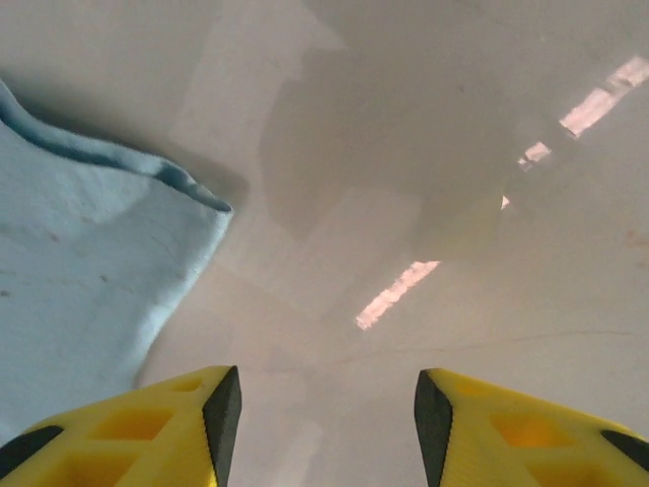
Of pixel x=371, y=228 and pixel x=170, y=306, the one farther from the camera is pixel x=170, y=306.
Pixel x=254, y=213 appears at a camera distance of 10.4 centimetres.
In camera coordinates, pixel x=274, y=91 has a depth of 8.5 centimetres.
Pixel x=625, y=376 sits 11.5 centimetres from the camera.
The estimated depth of pixel x=34, y=177 from the camera is 10.8 centimetres.
The camera depth at pixel x=593, y=291 is 10.0 centimetres.
